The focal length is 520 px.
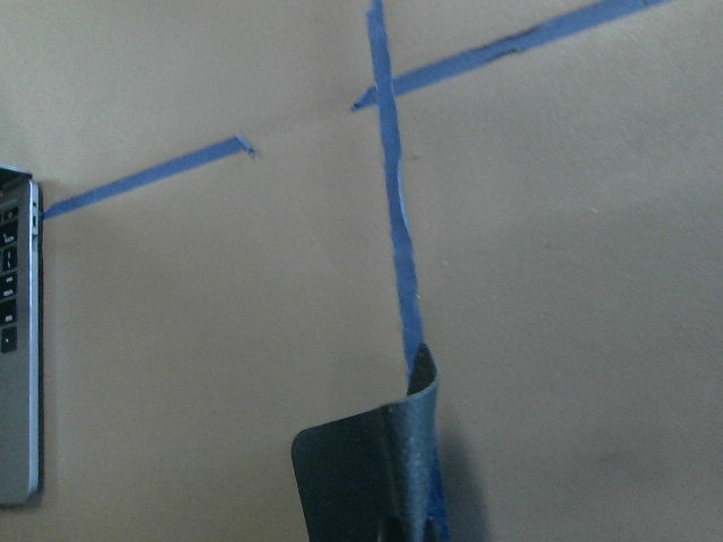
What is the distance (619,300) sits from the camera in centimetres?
19.8

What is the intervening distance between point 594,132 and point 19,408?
37.0 cm

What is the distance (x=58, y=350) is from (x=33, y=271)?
0.189 feet

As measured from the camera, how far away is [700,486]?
0.584ft

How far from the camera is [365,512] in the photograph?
21.7 centimetres

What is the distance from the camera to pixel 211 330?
0.281m

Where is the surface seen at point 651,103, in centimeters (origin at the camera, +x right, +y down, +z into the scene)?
(11.2, -6.4, 20.2)

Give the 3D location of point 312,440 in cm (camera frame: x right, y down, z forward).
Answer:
(-2.3, 7.8, 23.6)

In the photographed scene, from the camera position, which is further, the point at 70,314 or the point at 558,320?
the point at 70,314

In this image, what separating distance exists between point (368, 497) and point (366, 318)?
3.01 inches

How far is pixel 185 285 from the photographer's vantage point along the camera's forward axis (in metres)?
0.293

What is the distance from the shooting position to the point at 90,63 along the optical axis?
36.6cm

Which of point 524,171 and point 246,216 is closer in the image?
point 524,171

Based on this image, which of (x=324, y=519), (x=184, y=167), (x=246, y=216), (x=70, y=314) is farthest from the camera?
(x=70, y=314)

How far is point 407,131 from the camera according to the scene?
0.248m

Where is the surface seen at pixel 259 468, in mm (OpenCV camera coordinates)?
(-51, 98, 258)

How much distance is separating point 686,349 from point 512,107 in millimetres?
118

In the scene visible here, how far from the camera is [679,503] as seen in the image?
0.590 ft

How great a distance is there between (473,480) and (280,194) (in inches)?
6.47

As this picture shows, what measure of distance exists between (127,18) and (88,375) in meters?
0.239

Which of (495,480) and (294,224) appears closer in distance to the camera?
(495,480)

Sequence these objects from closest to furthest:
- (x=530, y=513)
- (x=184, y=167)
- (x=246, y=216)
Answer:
1. (x=530, y=513)
2. (x=246, y=216)
3. (x=184, y=167)

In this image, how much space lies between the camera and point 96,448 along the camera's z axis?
1.020 feet
